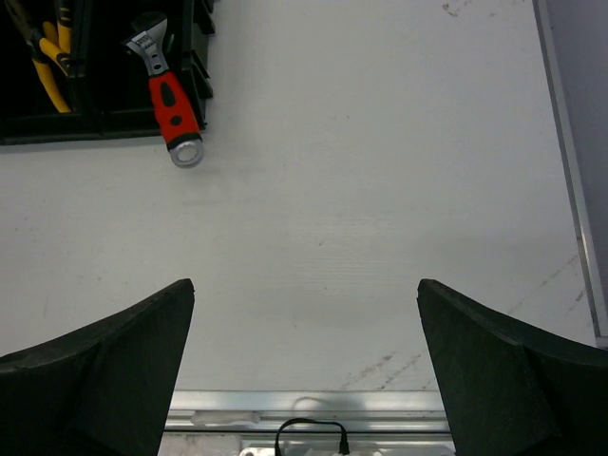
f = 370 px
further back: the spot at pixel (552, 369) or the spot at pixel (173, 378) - The spot at pixel (173, 378)
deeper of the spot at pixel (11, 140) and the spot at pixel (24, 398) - The spot at pixel (11, 140)
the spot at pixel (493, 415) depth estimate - 90 mm
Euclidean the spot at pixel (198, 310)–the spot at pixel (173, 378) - 277 mm
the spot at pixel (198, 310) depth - 393 mm
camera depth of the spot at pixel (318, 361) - 373 mm
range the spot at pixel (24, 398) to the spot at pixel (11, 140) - 495 mm
